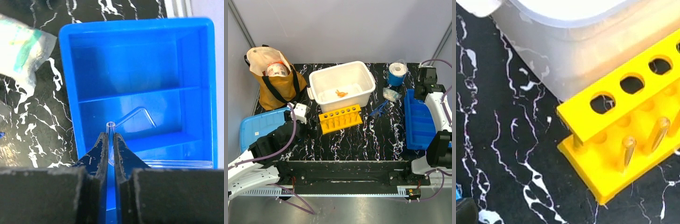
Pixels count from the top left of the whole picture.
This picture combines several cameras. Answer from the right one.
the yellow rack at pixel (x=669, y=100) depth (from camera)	0.40 meters
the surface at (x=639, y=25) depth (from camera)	0.32 meters
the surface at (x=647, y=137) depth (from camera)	0.38 meters
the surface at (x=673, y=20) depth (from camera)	0.36 meters
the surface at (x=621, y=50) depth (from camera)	0.34 meters
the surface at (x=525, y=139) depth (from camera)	0.40 meters
